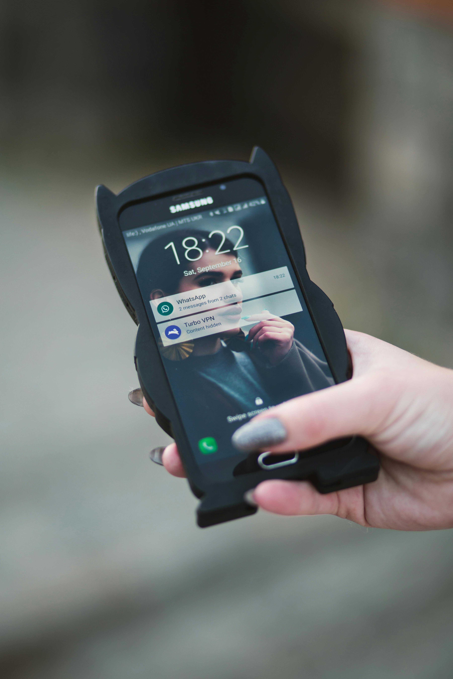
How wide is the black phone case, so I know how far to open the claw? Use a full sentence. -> In reality, the black phone case is 95 mm wide.
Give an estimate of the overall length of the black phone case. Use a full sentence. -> A ruler laid along the black phone case would read about 152 mm.
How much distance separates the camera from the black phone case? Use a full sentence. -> From where the picture was taken, the black phone case is about 314 mm away.
